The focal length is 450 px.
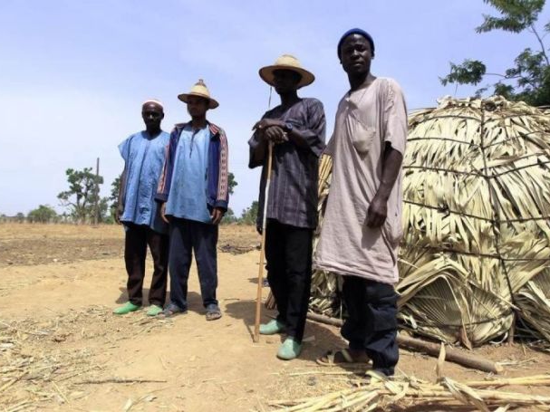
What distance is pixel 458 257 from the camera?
3.15 meters

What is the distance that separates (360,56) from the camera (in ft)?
8.34

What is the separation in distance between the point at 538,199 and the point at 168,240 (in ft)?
9.96

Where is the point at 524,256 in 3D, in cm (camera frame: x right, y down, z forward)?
(174, 35, 310)

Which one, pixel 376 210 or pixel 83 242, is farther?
pixel 83 242

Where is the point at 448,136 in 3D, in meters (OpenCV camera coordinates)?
(1.38, -0.56, 3.56)

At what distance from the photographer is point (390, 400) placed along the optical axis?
205cm

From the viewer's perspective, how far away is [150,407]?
230 cm

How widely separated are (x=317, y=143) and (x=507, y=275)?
162 centimetres

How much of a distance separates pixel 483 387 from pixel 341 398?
0.75 m

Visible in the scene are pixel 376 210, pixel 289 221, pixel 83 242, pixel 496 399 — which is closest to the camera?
pixel 496 399

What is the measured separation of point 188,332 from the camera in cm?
344

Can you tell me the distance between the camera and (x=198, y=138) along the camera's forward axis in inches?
149

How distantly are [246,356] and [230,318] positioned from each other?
92cm

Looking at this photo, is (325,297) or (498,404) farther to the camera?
(325,297)

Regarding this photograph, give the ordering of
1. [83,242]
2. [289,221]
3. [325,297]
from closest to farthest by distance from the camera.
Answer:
[289,221], [325,297], [83,242]

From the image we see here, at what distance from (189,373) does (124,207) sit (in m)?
2.00

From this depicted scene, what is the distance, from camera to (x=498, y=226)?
3145 mm

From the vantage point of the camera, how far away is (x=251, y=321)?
368cm

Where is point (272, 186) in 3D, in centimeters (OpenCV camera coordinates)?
(-2, -14, 314)

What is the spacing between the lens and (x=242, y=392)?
2.42 m

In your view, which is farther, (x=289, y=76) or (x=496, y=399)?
(x=289, y=76)

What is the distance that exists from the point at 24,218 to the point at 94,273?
20.3m
